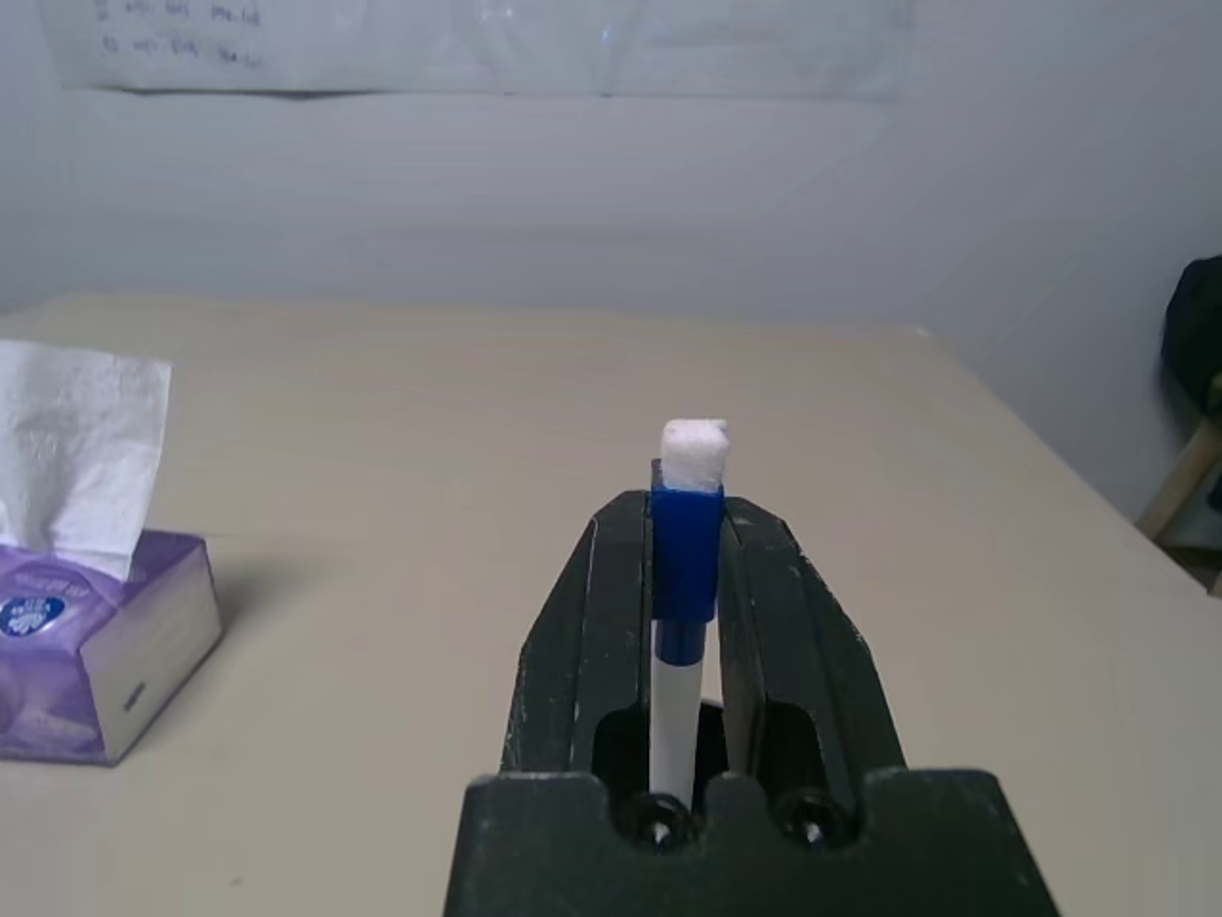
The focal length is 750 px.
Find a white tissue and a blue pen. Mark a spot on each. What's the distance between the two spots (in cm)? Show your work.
White tissue: at (83, 411), depth ≈ 33.0 cm
Blue pen: at (690, 497), depth ≈ 12.0 cm
Gap across the image ≈ 24.7 cm
Depth gap = 33.0 - 12.0 = 21.0 cm
Total distance = √(gap across the image² + depth gap²) = √(24.7² + 21.0²) = 32.4 cm
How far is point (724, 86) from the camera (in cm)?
116.0
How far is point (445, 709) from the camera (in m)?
0.35
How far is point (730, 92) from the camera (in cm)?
116.5
